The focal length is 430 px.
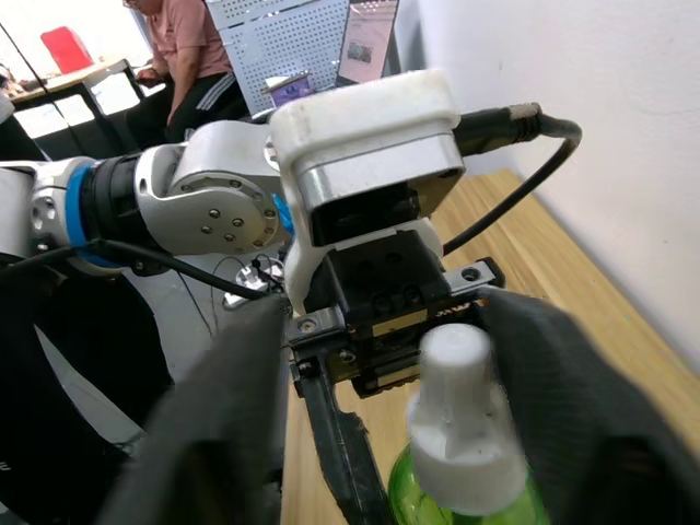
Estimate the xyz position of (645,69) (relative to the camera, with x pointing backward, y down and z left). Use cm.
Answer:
(-27.1, -12.4, -18.8)

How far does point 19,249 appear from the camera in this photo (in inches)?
8.50

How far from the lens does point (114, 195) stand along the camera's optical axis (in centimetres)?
21.3

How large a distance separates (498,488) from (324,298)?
0.074 metres

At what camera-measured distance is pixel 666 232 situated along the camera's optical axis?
0.958ft

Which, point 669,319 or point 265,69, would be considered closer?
point 669,319

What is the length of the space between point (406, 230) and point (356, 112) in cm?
5.5

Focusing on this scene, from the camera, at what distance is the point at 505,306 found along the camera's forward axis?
3.34 inches

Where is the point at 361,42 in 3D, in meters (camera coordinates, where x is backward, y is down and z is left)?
(-1.040, -0.539, -0.022)

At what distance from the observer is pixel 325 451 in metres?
0.109

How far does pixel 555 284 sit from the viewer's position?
0.375m

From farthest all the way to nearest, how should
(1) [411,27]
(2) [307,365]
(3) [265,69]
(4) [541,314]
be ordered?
(3) [265,69], (1) [411,27], (2) [307,365], (4) [541,314]

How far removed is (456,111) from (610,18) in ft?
0.924

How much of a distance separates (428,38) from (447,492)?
0.900m

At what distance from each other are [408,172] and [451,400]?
5.1 centimetres

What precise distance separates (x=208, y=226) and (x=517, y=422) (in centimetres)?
17.5

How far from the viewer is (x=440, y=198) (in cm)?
11.5

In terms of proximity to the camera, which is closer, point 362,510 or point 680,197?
point 362,510

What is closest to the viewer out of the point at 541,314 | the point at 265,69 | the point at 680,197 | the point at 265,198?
the point at 541,314

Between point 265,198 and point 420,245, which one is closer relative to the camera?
point 420,245

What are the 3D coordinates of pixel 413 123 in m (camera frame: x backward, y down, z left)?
(-0.094, -0.031, -0.014)

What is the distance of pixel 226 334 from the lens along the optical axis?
0.081 meters

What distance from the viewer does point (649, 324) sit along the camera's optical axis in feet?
1.089
